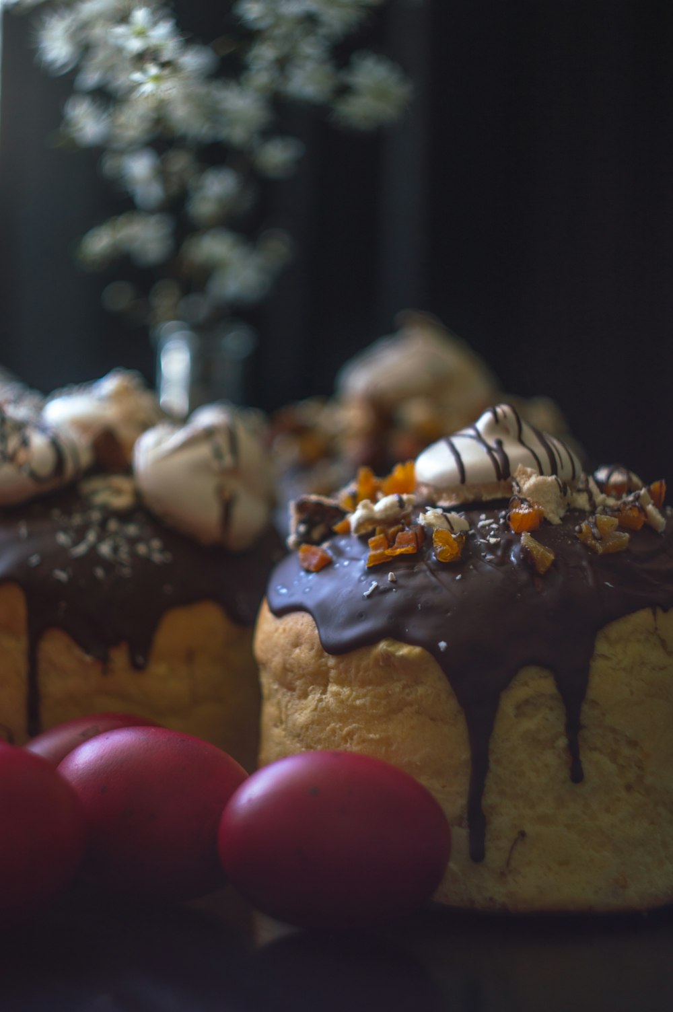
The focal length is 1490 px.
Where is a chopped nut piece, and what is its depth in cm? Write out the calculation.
Position in the image: (381, 513)
Opposite edges: (350, 524), (415, 500)
Apparent size = sqrt((415 - 350)**2 + (524 - 500)**2) = 69 px
Physical size ~ 1.9 cm
Depth = focal length * physical size / apparent size = 1490 * 1.9 / 69 = 41.0 cm
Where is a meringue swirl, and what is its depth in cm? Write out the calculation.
Position in the image: (495, 453)
Opposite edges: (416, 461), (568, 447)
Apparent size = sqrt((568 - 416)**2 + (461 - 447)**2) = 153 px
Physical size ~ 4.3 cm
Depth = focal length * physical size / apparent size = 1490 * 4.3 / 153 = 41.9 cm
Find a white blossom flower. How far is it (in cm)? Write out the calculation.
Position in the image: (371, 92)
Opposite edges: (351, 126), (390, 60)
Apparent size = sqrt((390 - 351)**2 + (126 - 60)**2) = 77 px
Physical size ~ 2.5 cm
Depth = focal length * physical size / apparent size = 1490 * 2.5 / 77 = 48.4 cm
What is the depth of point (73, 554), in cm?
45.6
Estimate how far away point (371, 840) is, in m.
0.353
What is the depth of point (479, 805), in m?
0.384
